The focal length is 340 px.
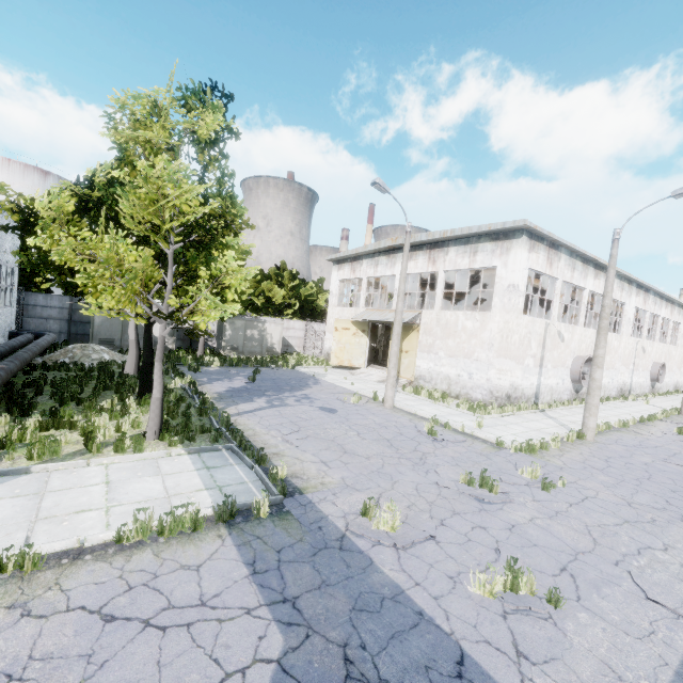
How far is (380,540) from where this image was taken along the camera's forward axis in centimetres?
605

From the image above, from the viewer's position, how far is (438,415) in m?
16.2

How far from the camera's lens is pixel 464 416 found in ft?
54.3

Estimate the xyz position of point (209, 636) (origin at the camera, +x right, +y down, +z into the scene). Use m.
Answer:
(-1.54, 3.45, 3.99)

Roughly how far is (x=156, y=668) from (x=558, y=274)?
79.2 feet

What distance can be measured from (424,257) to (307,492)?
1969cm

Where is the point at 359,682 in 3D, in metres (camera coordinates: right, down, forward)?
(0.19, 3.65, 3.66)

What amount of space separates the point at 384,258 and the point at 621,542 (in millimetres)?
22941

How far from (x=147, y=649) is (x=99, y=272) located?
27.9 feet

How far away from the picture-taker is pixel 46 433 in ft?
30.3

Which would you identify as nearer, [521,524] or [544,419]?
[521,524]

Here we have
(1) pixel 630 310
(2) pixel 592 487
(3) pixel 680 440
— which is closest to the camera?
(2) pixel 592 487

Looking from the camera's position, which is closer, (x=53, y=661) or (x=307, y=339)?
(x=53, y=661)

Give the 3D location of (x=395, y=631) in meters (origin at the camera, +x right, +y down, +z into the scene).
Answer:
(0.68, 3.67, 4.33)

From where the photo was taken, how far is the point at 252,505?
635cm

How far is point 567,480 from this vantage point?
988 centimetres

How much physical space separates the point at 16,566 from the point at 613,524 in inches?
432

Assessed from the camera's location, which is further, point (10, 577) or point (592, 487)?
point (592, 487)

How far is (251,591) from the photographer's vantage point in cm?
470

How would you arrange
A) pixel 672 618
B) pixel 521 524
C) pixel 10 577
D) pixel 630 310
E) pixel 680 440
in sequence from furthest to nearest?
pixel 630 310 → pixel 680 440 → pixel 521 524 → pixel 672 618 → pixel 10 577

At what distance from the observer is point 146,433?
31.3 ft

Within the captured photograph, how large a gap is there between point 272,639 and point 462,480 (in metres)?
6.31

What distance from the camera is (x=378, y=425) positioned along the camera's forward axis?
13.5m
